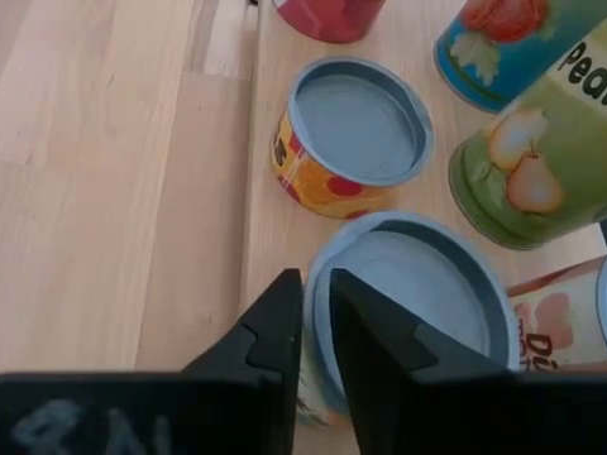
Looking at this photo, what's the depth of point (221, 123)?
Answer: 24.0 centimetres
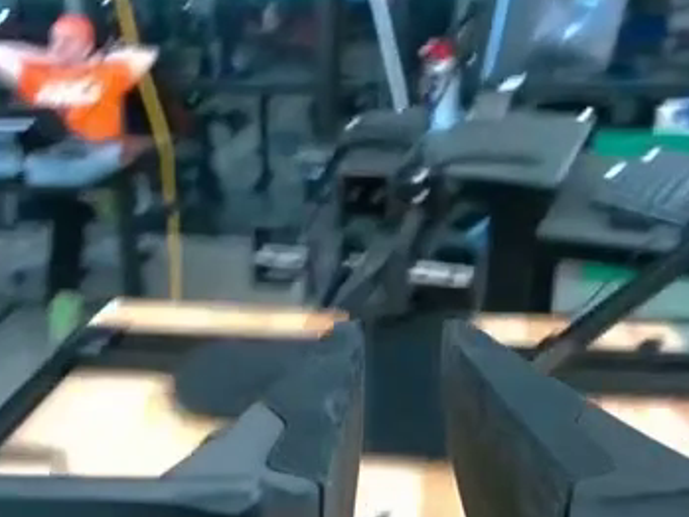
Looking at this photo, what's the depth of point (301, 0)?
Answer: 335.0 centimetres
